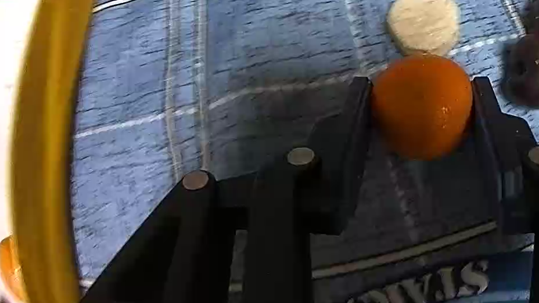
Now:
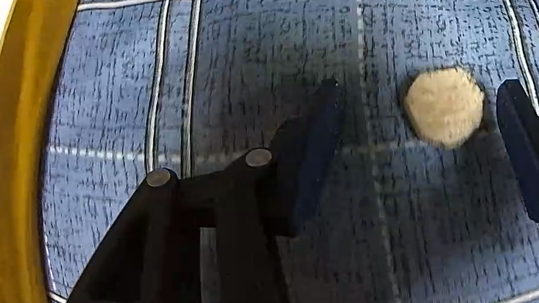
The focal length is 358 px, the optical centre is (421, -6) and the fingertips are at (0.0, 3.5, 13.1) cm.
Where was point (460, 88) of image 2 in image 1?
[436, 2]
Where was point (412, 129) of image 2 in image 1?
[397, 48]
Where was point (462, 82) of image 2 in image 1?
out of view
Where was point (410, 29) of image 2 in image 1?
out of view
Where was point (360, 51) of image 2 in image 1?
out of view
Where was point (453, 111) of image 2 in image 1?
[431, 22]
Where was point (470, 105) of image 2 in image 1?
[446, 14]
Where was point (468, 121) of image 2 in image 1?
[446, 28]
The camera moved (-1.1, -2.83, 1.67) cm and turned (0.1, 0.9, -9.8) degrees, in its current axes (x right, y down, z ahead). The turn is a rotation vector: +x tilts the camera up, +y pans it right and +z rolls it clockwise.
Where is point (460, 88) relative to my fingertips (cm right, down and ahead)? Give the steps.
In image 1: (436, 2)
Lens distortion: small
Without the rotation = (436, 2) rotated by (-0.1, -0.9, 9.8) degrees = (429, 5)
Disparity in y = 5 - 88 = -83 px
Pixels from centre = 5 - (-6) = 11 px
Depth = (focal length * move down - pixels from centre * move ahead) / disparity = (358 * (-2.83) - 11 * 1.67) / (-83) = (-1013.14 - 18.37) / (-83) = -1031.51 / (-83) = 12.4 cm
Right of the camera = (x - centre x) * depth / focal length = (460 - 421) * 12.4 / 358 = 1.4 cm
Down from the camera = (y - centre y) * depth / focal length = (88 - (-6)) * 12.4 / 358 = 3.3 cm
Offset = (right, down, depth) - fingertips = (1.4, 3.3, 12.4) - (0.0, 3.5, 13.1) = (1.4, -0.2, -0.7) cm
Would closing now pinch that exact spot? yes
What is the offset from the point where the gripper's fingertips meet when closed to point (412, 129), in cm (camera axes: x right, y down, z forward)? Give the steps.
In image 1: (397, 48)
Lens distortion: too large to triangulate
Depth ≈ 12.2 cm
Right of the camera ≈ -0.3 cm
Down from the camera ≈ 4.9 cm
Offset = (right, down, depth) - fingertips = (-0.3, 4.9, 12.2) - (0.0, 3.5, 13.1) = (-0.3, 1.4, -0.9) cm
Would closing now pinch that exact spot? maybe
